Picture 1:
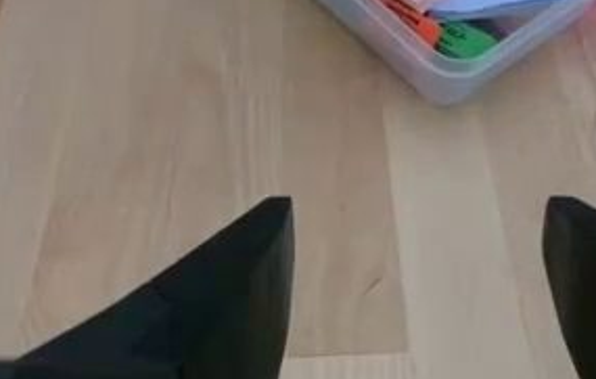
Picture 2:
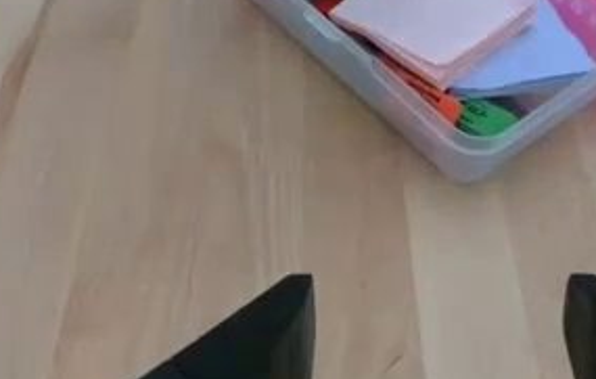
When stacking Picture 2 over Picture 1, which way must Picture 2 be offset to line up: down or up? up
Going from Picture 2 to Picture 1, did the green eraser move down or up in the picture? up
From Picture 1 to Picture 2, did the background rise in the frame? no
